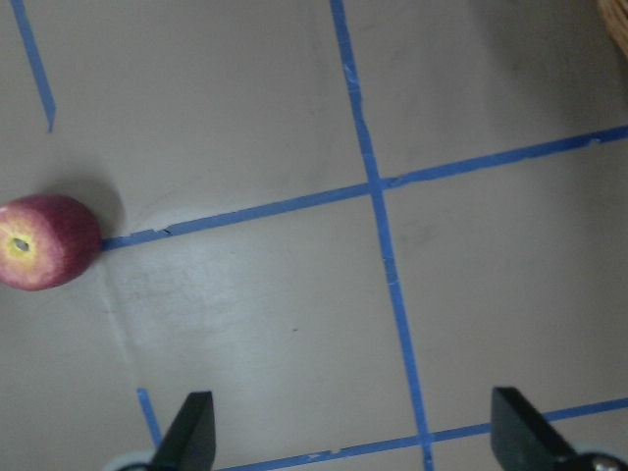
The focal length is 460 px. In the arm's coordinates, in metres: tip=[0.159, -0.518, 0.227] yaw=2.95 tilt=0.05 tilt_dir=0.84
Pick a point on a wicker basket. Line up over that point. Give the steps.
Wicker basket: at (609, 14)
Spot straight below the gripper: (339, 265)
Error right in the picture ≈ 0.170 m
Error up in the picture ≈ 0.174 m
Picture right, in the arm's axes = (cos(yaw), sin(yaw)) = (cos(2.95), sin(2.95)) = (-0.982, 0.190)
Picture up, in the arm's axes = (-sin(yaw), cos(yaw)) = (-0.190, -0.982)
Move = error right * picture right + error up * picture up = 0.170 * (-0.982, 0.190) + 0.174 * (-0.190, -0.982) = (-0.200, -0.139) m
Goal = tip + move = (0.159, -0.518) + (-0.200, -0.139) = (-0.041, -0.657) m
Length of the move = sqrt((-0.200)^2 + (-0.139)^2) = 0.244 m
Lined up before the move (within 0.02 m)? 0.244 >= 0.02, so no
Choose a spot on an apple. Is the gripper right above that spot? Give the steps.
Apple: at (51, 237)
Spot straight below the gripper: (339, 265)
Error right in the picture ≈ -0.208 m
Error up in the picture ≈ 0.035 m
Picture right, in the arm's axes = (cos(yaw), sin(yaw)) = (cos(2.95), sin(2.95)) = (-0.982, 0.190)
Picture up, in the arm's axes = (-sin(yaw), cos(yaw)) = (-0.190, -0.982)
Move = error right * picture right + error up * picture up = -0.208 * (-0.982, 0.190) + 0.035 * (-0.190, -0.982) = (0.198, -0.074) m
Goal = tip + move = (0.159, -0.518) + (0.198, -0.074) = (0.357, -0.592) m
Length of the move = sqrt(0.198^2 + (-0.074)^2) = 0.211 m
Lined up (within 0.02 m)? 0.211 >= 0.02, so no
